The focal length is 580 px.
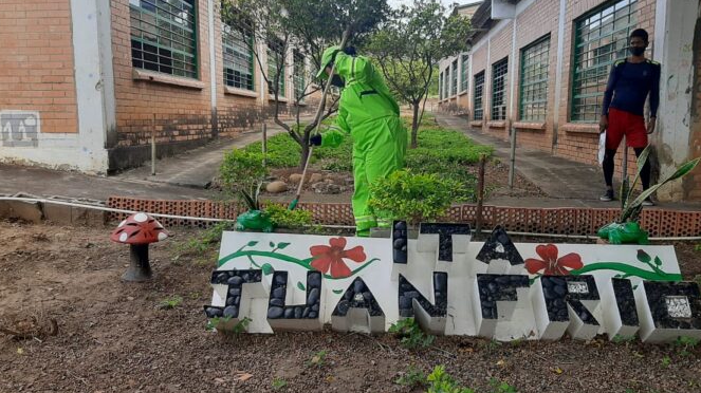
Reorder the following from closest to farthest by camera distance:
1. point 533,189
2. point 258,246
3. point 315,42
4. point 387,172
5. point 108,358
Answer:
point 108,358, point 258,246, point 387,172, point 533,189, point 315,42

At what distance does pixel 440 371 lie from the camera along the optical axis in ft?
5.57

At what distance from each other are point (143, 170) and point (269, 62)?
9.94 metres

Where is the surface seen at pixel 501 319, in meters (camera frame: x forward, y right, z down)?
(2.86, 0.75, 0.61)

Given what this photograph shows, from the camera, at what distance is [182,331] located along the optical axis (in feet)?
9.98

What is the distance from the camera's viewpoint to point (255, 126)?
14819 mm

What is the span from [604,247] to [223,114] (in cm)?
1028

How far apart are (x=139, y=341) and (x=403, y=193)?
1.70 m

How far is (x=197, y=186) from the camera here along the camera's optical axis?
7305 mm

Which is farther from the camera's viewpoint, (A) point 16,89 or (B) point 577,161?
(B) point 577,161

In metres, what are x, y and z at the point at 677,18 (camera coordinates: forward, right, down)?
(5.91, 3.30, -1.80)

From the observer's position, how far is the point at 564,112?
10.1m

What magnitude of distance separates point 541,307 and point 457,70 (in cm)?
2376

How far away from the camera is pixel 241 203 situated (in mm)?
5172

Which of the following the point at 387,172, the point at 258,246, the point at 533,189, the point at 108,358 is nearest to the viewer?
the point at 108,358

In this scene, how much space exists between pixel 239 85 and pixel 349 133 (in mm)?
10693

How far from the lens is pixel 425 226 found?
3.10 metres

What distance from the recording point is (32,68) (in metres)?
7.38

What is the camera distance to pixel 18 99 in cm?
749

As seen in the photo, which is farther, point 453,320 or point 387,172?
point 387,172

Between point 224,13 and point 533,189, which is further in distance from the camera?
point 224,13

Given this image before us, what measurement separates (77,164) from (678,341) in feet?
23.3

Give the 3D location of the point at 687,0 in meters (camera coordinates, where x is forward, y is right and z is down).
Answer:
(5.90, 3.39, -1.97)
